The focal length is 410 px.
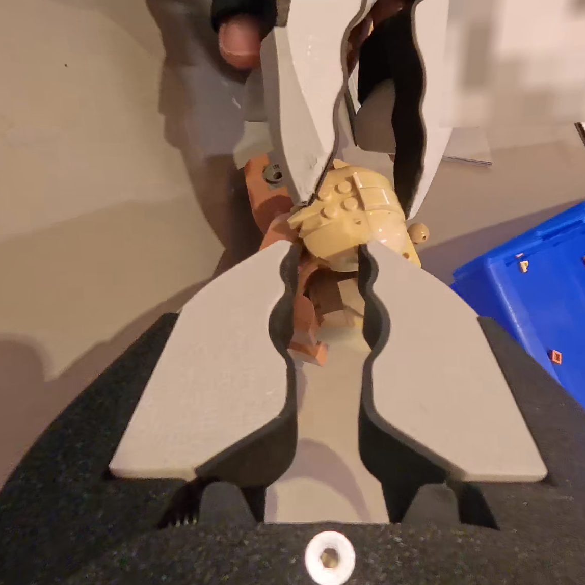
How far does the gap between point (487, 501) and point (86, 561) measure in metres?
0.055

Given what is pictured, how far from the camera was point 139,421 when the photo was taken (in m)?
0.073

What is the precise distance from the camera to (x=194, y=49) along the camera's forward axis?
0.228 metres

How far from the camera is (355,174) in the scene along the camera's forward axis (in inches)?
5.80

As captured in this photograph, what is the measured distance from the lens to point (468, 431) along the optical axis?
0.068 m

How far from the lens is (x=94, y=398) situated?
78 millimetres

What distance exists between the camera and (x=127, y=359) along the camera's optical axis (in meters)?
0.086

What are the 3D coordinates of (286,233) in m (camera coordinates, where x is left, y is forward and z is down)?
(0.001, 0.157, -0.023)

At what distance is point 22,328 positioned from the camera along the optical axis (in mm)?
165

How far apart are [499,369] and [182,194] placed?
0.549 feet

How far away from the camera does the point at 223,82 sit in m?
0.230

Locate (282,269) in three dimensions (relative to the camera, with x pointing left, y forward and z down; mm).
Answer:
(2, 112, -6)

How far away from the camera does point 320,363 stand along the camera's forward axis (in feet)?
0.588

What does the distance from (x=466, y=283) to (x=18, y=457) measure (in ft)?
0.681

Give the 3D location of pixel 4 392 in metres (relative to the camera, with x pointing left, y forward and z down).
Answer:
(0.101, 0.158, 0.035)

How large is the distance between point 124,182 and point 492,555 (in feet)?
0.637
